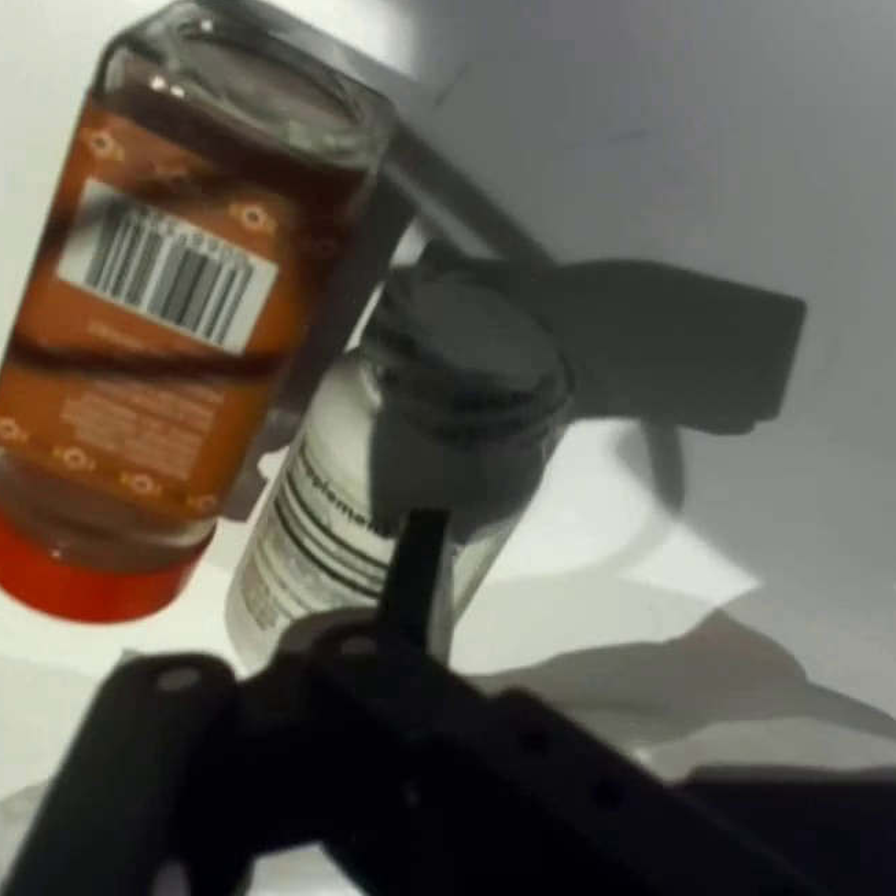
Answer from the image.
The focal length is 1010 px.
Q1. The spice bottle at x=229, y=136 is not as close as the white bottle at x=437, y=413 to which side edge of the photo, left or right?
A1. right

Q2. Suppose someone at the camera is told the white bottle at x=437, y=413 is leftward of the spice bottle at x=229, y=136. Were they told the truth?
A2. no

